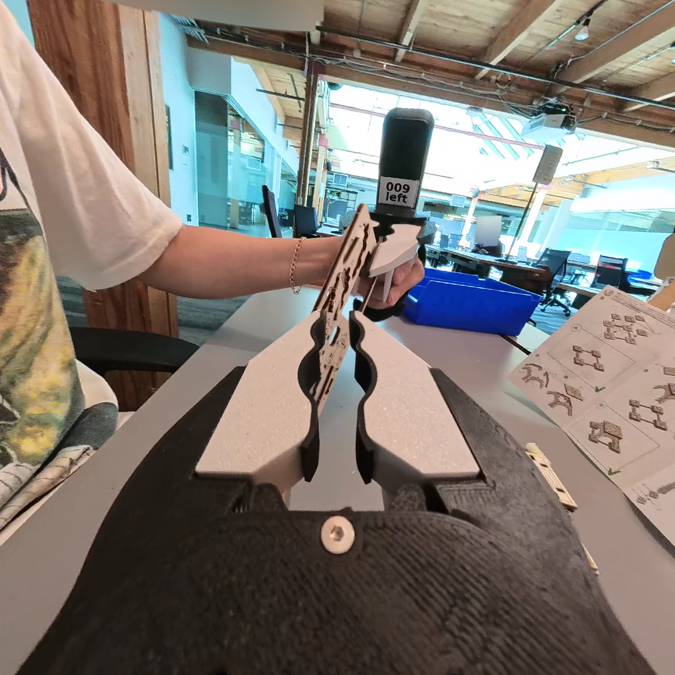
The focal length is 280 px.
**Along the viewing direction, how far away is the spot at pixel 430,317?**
Relative to the camera, the spot at pixel 430,317 sits at a depth of 24.7 inches.

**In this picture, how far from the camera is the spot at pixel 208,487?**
The spot at pixel 208,487 lies at roughly 2.4 inches from the camera.

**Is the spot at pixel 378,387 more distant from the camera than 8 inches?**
nope

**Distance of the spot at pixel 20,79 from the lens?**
The spot at pixel 20,79 appears at a camera distance of 9.1 inches.

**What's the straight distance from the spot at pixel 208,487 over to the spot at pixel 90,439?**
The direct distance between the spot at pixel 208,487 and the spot at pixel 90,439 works out to 11.2 inches.

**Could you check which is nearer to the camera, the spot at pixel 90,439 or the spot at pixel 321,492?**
Between the spot at pixel 90,439 and the spot at pixel 321,492, the lens is nearest to the spot at pixel 321,492.

